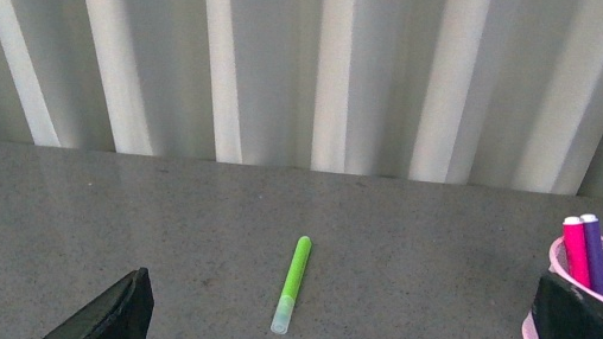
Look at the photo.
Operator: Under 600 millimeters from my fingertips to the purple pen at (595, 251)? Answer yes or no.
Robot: Yes.
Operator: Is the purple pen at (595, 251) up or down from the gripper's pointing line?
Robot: Down.
